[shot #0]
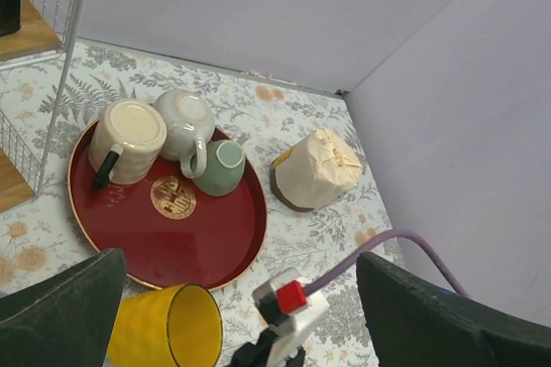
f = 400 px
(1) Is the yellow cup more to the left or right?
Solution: left
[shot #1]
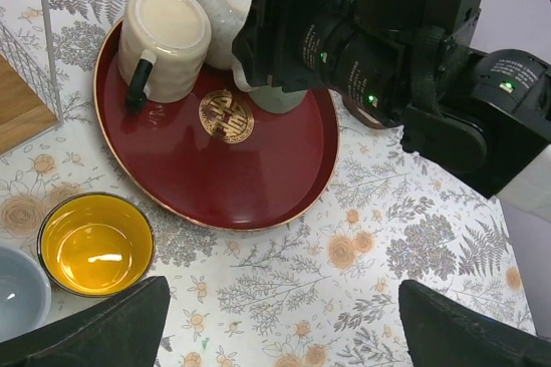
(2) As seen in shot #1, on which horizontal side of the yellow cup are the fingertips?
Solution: right
